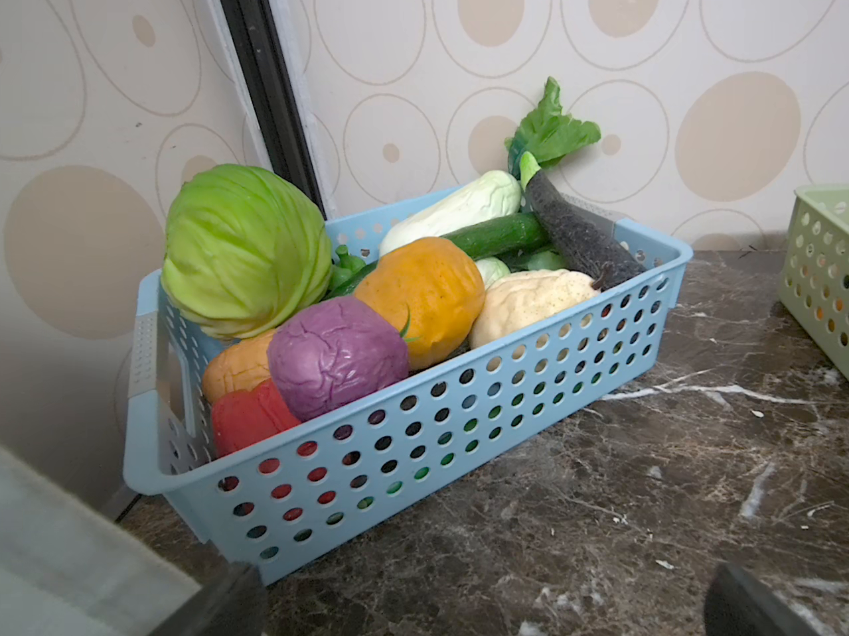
1. Hey, how wide's the purple onion? No need to be exact.
5 centimeters.
2. Along the viewing direction, how far away is the purple onion? No need to be exact.
18 centimeters.
3. What's the depth to the blue basket? No need to be exact.
22 centimeters.
